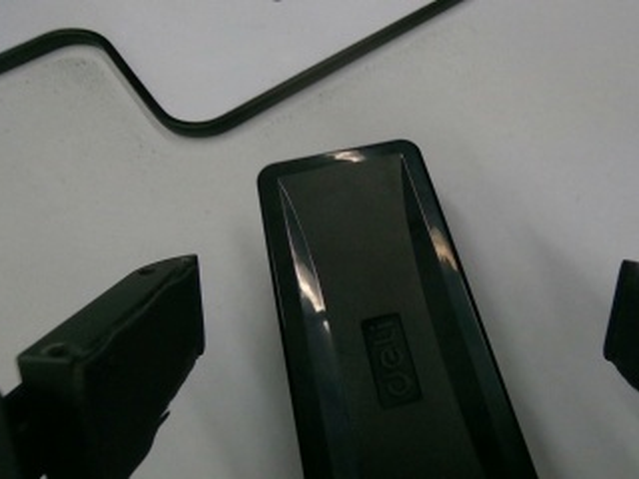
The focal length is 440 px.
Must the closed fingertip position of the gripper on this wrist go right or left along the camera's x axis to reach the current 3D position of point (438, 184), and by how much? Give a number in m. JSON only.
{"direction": "right", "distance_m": 0.024}

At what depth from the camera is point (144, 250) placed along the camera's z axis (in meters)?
0.151

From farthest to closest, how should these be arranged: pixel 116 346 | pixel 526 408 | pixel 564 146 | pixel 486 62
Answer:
1. pixel 486 62
2. pixel 564 146
3. pixel 526 408
4. pixel 116 346

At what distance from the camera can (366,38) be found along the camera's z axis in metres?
0.180

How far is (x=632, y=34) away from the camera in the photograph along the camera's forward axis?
177 millimetres

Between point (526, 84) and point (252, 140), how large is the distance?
11.2cm

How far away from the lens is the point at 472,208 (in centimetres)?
14.8

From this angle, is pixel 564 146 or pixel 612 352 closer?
pixel 612 352

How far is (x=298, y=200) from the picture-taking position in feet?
0.403

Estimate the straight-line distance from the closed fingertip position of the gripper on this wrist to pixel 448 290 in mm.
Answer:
16

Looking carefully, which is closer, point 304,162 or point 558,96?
point 304,162

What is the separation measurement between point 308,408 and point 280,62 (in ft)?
0.442

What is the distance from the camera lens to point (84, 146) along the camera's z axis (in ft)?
0.561

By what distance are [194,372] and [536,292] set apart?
108mm

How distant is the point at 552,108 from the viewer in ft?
0.536

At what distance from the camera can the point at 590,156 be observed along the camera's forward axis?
0.153m

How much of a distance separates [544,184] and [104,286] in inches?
6.05

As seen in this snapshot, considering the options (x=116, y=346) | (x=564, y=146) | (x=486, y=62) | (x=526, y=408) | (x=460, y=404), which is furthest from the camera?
(x=486, y=62)

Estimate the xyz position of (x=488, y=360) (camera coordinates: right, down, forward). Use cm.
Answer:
(4.1, 2.9, 10.1)

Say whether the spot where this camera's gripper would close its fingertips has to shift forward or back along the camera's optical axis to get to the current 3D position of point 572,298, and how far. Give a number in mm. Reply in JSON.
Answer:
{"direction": "forward", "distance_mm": 20}

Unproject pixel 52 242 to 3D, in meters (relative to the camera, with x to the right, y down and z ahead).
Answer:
(-0.089, 0.001, 0.155)

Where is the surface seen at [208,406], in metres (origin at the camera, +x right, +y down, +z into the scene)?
(-0.031, 0.048, 0.128)

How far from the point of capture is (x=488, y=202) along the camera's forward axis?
14.8 cm

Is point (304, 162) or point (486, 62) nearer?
point (304, 162)

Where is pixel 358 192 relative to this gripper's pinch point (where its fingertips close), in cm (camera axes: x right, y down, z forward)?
(-0.8, -2.0, 1.1)

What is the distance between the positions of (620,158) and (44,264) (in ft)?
0.676

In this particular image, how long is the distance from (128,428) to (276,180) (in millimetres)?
76
